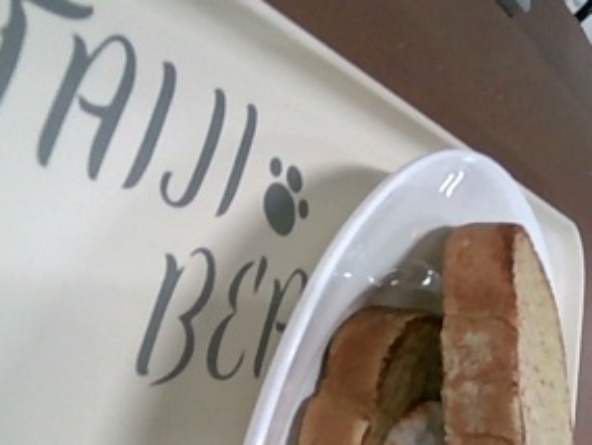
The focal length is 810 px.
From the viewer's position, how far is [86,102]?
164mm

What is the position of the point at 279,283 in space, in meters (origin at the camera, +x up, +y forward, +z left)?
(-0.017, 0.217, 0.004)

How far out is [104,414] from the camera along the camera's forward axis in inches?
6.55

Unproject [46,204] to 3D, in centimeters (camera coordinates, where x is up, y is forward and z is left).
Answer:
(0.3, 15.6, 4.7)

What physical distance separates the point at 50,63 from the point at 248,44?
0.195 ft

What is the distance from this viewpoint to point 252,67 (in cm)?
20.7

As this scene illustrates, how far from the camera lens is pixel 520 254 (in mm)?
202

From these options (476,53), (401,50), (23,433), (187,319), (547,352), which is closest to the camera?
(23,433)

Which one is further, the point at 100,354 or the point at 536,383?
the point at 536,383

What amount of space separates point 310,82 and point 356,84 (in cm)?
1.7

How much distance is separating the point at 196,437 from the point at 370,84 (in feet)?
0.378

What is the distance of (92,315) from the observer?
165mm

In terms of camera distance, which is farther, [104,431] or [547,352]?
[547,352]

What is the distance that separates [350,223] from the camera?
18.5 centimetres

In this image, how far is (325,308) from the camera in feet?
0.643

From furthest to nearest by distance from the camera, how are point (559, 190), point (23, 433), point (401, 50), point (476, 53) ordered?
point (559, 190), point (476, 53), point (401, 50), point (23, 433)

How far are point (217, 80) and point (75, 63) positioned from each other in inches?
1.64

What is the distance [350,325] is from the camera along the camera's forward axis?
0.205 m

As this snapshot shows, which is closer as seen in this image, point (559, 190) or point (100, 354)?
point (100, 354)

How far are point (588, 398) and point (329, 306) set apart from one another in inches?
15.27

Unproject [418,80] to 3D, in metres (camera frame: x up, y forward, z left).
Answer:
(0.051, 0.291, -0.044)

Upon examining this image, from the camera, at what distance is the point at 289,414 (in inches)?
7.39

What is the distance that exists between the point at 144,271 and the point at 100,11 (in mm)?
54
